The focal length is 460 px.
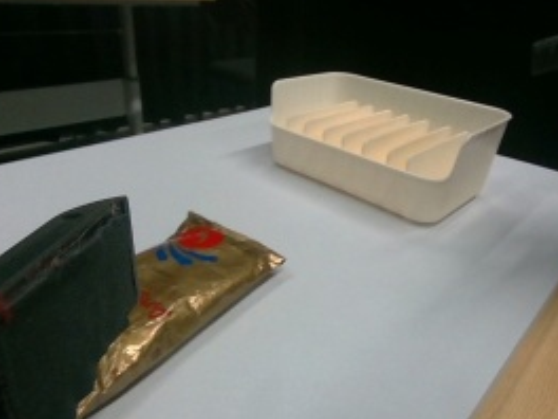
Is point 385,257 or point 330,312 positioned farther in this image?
point 385,257

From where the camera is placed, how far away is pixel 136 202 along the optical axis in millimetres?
443

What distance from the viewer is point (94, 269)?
76 mm

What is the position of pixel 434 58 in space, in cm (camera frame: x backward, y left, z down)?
(-101.7, -35.6, -34.6)

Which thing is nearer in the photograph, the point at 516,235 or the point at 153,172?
the point at 516,235

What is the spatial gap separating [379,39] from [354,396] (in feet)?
3.651

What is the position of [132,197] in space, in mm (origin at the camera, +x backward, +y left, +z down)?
(-451, 139, -11)

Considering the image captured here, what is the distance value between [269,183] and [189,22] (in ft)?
7.379

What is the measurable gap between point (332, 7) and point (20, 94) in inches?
45.55

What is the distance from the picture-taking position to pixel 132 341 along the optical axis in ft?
0.821

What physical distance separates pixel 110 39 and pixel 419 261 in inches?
73.44

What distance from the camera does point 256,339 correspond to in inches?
11.32

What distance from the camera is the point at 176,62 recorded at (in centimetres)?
252.4

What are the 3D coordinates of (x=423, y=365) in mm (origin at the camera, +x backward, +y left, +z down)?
(-271, -88, 94)

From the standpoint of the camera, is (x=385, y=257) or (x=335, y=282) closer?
(x=335, y=282)

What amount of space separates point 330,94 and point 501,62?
483 millimetres

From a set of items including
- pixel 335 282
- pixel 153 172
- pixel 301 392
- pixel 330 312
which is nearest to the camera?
pixel 301 392

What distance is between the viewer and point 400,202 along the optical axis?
42.3cm

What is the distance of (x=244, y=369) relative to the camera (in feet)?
0.872

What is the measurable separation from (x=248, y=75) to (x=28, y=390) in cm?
189.7

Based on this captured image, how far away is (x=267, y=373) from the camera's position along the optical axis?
26.4 centimetres

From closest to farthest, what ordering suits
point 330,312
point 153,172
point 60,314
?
point 60,314
point 330,312
point 153,172

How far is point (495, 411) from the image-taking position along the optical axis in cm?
26.1
